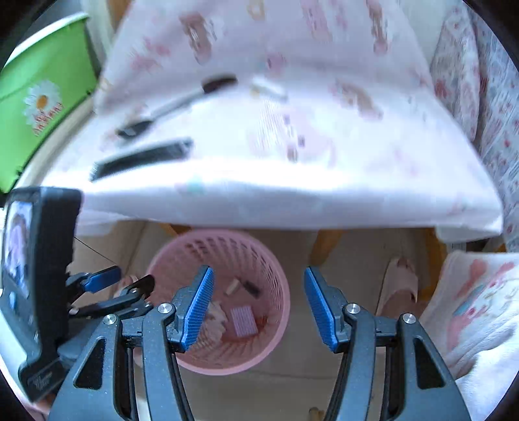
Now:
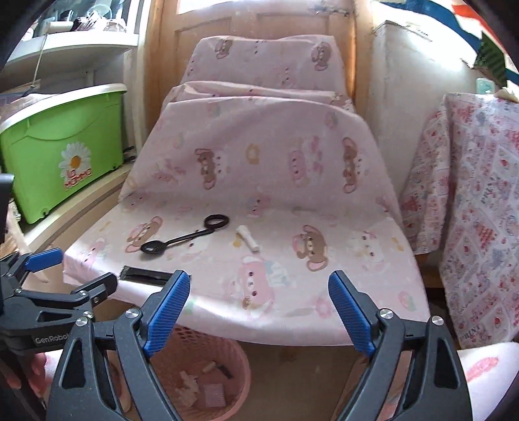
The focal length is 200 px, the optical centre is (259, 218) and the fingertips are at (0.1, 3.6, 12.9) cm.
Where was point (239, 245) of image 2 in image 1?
[257, 95]
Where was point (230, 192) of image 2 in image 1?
[233, 57]
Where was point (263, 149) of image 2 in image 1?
[268, 2]
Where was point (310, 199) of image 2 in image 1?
[336, 57]
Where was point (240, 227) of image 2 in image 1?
[255, 78]
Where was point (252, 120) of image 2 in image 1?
out of view
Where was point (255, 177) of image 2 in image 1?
[262, 36]
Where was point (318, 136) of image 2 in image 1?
out of view
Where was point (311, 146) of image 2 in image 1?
[330, 1]
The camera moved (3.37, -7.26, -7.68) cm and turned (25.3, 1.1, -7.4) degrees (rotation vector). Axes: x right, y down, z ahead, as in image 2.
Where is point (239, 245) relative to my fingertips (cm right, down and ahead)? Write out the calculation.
Same point in image 1: (257, 95)
Lens distortion: too large to triangulate
Estimated depth: about 27.8 cm
Right of the camera = (x - centre x) * depth / focal length = (239 - 259) * 27.8 / 200 = -2.8 cm
Down from the camera = (y - centre y) * depth / focal length = (245 - 218) * 27.8 / 200 = 3.8 cm
Offset = (right, down, depth) - fingertips = (-2.8, 3.8, 27.8) - (0.1, 3.6, 12.9) = (-2.9, 0.2, 14.9) cm
Would closing now pinch that exact spot? no
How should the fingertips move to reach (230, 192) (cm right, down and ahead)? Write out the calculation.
Same point in image 1: (233, 57)
Lens distortion: too large to triangulate
Estimated depth: about 37.6 cm
Right of the camera = (x - centre x) * depth / focal length = (230 - 259) * 37.6 / 200 = -5.5 cm
Down from the camera = (y - centre y) * depth / focal length = (192 - 218) * 37.6 / 200 = -4.9 cm
Offset = (right, down, depth) - fingertips = (-5.5, -4.9, 37.6) - (0.1, 3.6, 12.9) = (-5.6, -8.5, 24.7) cm
Would closing now pinch that exact spot? no
